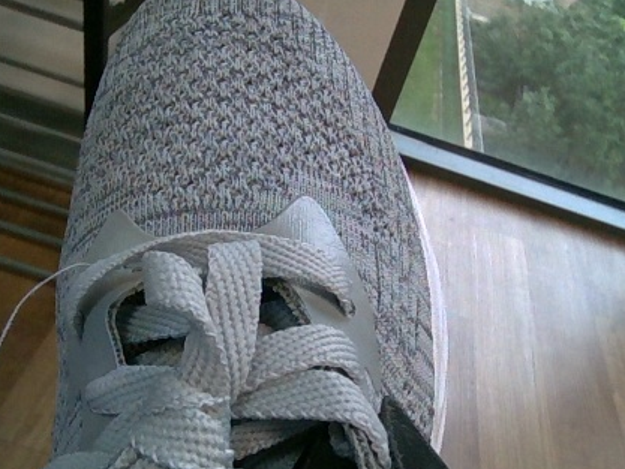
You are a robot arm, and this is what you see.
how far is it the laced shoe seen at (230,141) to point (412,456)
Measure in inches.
roughly 3 in

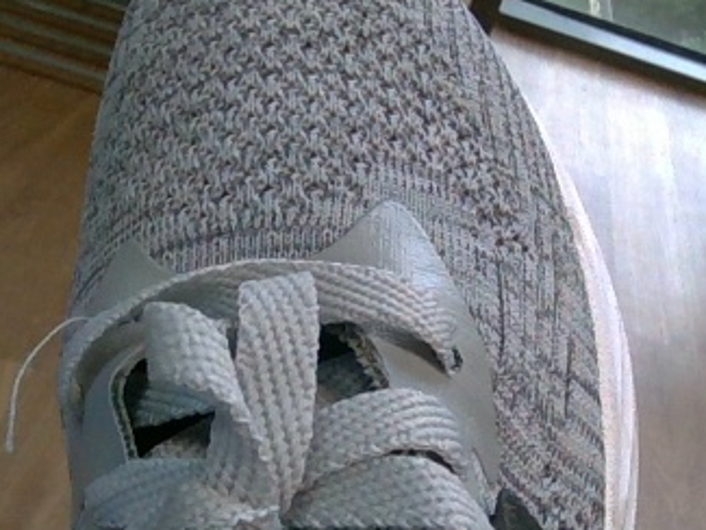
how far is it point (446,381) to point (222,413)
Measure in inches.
roughly 1 in

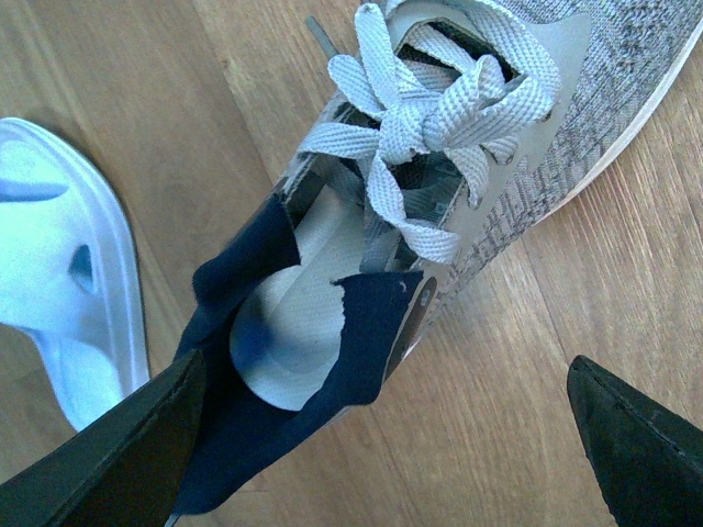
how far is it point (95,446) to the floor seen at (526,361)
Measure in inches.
roughly 7 in

